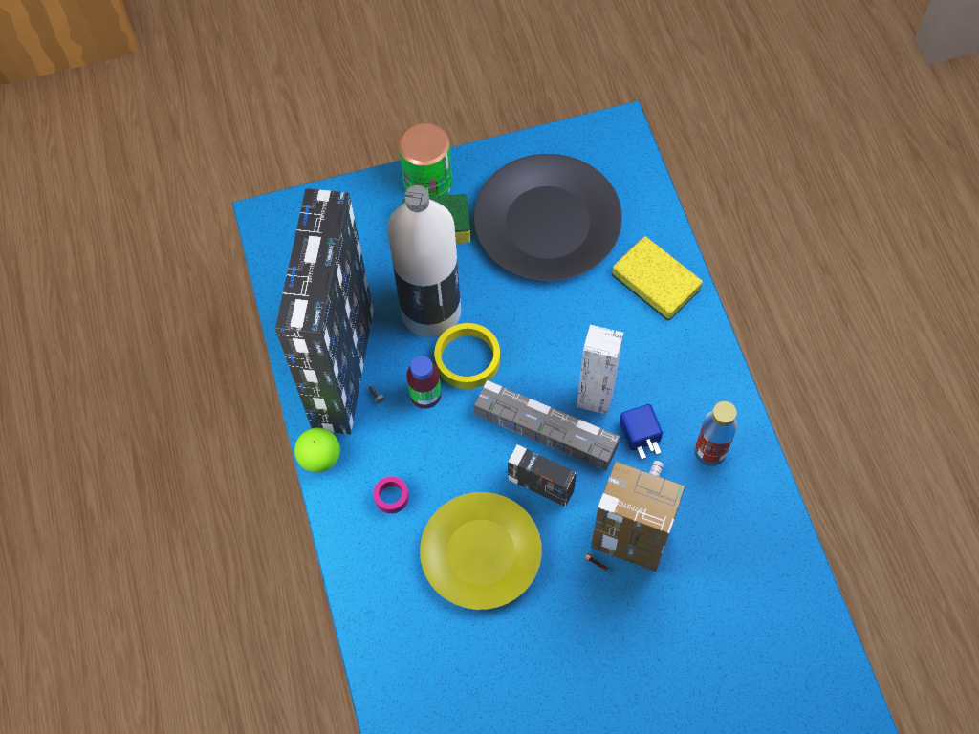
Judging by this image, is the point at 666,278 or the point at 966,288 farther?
the point at 966,288

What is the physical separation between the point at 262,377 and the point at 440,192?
2.690 ft

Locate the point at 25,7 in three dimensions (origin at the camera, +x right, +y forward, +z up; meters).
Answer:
(-0.976, 2.792, 0.757)

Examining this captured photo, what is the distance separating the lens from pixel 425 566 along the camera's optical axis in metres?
1.762

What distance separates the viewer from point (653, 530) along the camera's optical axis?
163.0 centimetres

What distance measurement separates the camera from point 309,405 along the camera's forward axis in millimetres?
1781

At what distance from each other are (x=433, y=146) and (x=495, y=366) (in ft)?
1.105

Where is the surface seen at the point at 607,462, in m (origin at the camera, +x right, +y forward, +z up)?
(0.160, 1.798, -0.129)

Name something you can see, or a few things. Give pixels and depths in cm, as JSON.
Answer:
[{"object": "can", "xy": [426, 159], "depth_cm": 192.1}, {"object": "box", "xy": [598, 369], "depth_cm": 174.0}]

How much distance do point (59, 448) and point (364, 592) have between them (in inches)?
42.98

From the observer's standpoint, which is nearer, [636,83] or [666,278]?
[666,278]

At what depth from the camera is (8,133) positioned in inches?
115.23

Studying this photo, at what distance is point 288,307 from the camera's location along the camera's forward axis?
158.5 centimetres

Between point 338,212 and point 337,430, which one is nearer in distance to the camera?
point 338,212

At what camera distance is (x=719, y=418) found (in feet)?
5.613

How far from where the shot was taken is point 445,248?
171.9 centimetres

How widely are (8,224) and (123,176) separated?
0.859 feet

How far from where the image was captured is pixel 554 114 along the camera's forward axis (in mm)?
2923
